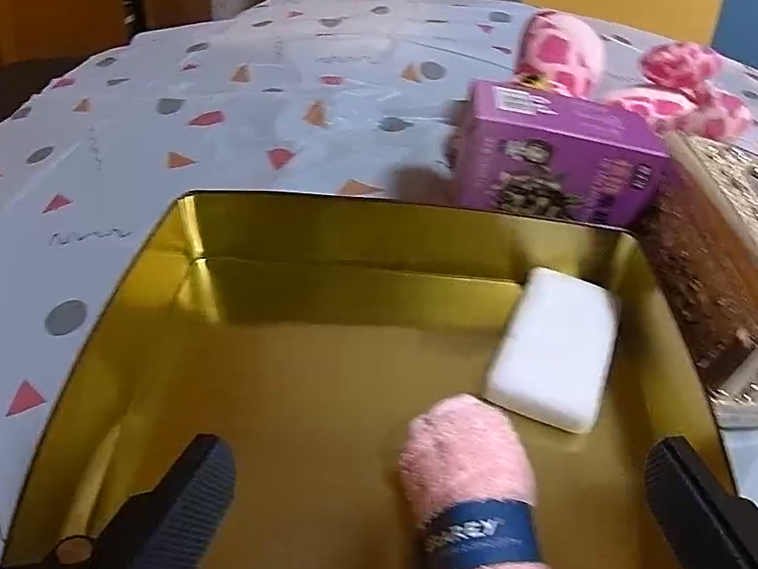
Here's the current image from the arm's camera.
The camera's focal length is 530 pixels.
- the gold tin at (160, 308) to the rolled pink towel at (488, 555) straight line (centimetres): 22
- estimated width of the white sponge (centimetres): 6
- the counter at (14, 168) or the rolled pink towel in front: rolled pink towel
